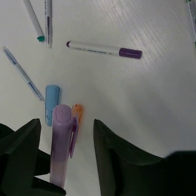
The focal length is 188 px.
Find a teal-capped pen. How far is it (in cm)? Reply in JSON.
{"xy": [30, 12], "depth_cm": 34.0}
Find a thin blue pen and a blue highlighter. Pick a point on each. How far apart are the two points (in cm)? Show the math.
Thin blue pen: pixel (22, 74), depth: about 38.9 cm
Blue highlighter: pixel (51, 103), depth: about 35.8 cm
Difference across the image: about 8.9 cm
Depth difference = 38.9 - 35.8 = 3.1 cm
Distance = sqrt(difference across the image^2 + depth difference^2) = sqrt(8.9^2 + 3.1^2) = 9.4 cm
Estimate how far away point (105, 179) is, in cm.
9.4
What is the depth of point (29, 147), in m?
0.113
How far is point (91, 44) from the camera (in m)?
0.302
